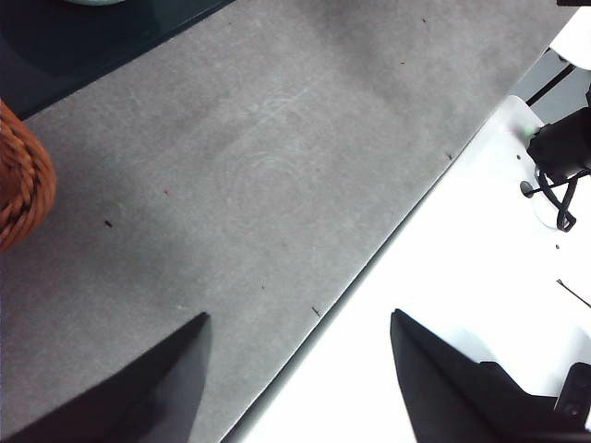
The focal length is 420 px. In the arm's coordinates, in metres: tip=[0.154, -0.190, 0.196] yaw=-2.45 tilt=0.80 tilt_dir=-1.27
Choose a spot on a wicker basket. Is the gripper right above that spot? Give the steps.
Wicker basket: at (28, 174)
Spot straight below the gripper: (206, 356)
Error right in the image ≈ -0.105 m
Error up in the image ≈ 0.079 m
Image right, in the arm's axes = (cos(yaw), sin(yaw)) = (cos(-2.45), sin(-2.45)) = (-0.770, -0.638)
Image up, in the arm's axes = (-sin(yaw), cos(yaw)) = (0.638, -0.770)
Move = error right × image right + error up × image up = -0.105 × (-0.770, -0.638) + 0.079 × (0.638, -0.770) = (0.131, 0.006) m
Target = tip + move = (0.154, -0.190) + (0.131, 0.006) = (0.285, -0.184) m
Distance to move = √(0.131² + 0.006²) = 0.131 m
Lined up (within 0.02 m)? 0.131 ≥ 0.02, so no
